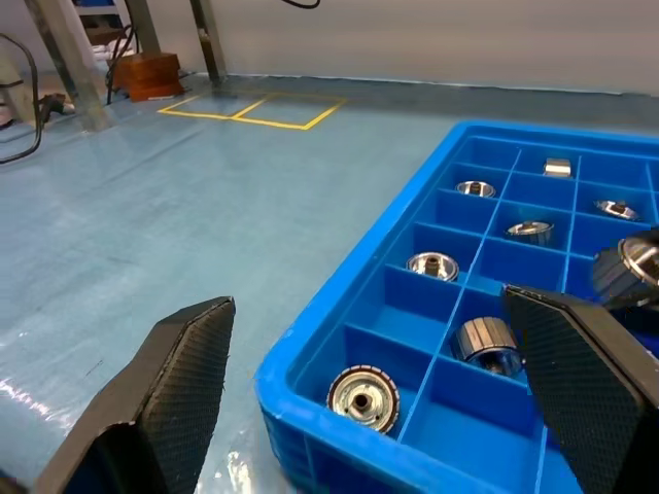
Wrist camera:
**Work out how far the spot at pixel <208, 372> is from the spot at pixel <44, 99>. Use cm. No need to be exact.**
89

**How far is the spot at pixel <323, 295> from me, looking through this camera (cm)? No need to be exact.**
22

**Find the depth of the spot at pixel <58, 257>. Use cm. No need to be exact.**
38

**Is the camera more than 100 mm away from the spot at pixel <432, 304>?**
Yes

